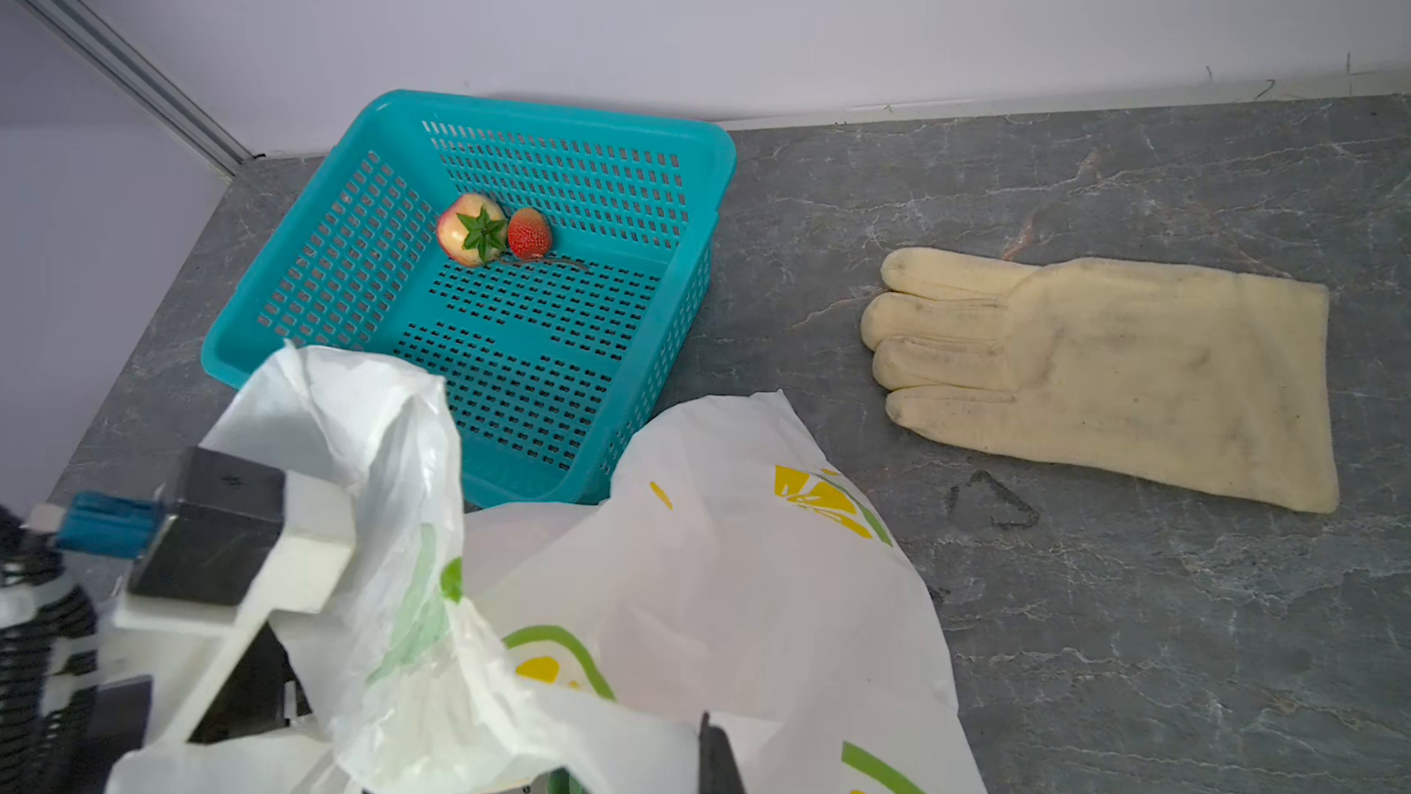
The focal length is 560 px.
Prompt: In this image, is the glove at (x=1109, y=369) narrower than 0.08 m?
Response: No

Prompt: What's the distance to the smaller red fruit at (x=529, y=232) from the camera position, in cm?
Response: ~47.5 cm

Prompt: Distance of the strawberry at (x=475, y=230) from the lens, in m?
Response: ~0.476 m

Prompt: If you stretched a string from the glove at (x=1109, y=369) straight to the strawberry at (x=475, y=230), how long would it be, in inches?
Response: ~18.7 in

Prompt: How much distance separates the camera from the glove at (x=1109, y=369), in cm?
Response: ~33.6 cm

